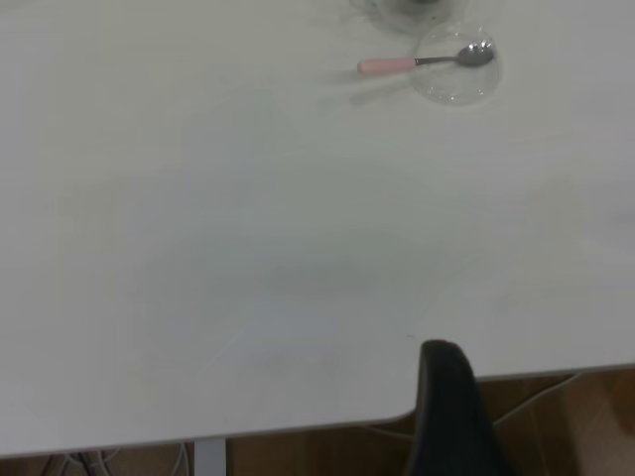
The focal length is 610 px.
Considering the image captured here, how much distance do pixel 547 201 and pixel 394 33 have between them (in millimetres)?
223

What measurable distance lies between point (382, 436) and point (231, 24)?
86.4 centimetres

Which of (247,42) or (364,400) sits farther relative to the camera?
(247,42)

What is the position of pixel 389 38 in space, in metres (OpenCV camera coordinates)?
(0.063, -0.201, 0.594)

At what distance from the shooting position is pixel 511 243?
0.51m

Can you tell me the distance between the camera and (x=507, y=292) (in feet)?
1.60

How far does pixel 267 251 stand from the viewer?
1.660 ft

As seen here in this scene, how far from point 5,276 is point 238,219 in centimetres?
19.4

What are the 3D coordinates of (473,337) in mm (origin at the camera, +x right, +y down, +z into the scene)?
(116, 72, 472)

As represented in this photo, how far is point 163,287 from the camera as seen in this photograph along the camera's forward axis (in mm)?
495

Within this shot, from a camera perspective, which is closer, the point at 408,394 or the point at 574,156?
the point at 408,394

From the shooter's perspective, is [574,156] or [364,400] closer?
[364,400]

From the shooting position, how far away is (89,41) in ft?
1.97

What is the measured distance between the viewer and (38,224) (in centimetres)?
52.0

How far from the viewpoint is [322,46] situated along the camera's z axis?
59.2 centimetres

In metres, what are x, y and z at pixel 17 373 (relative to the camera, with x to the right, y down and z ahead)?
(-0.234, 0.098, 0.468)

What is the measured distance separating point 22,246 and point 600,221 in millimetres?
482

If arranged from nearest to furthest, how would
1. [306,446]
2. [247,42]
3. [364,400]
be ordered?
1. [364,400]
2. [247,42]
3. [306,446]

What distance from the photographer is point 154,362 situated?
470 mm

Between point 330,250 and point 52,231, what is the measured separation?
0.24 m

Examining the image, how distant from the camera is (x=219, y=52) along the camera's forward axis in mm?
593

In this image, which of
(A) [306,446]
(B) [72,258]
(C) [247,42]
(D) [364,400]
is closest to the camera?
(D) [364,400]

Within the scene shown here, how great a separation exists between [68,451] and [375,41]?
0.45 metres
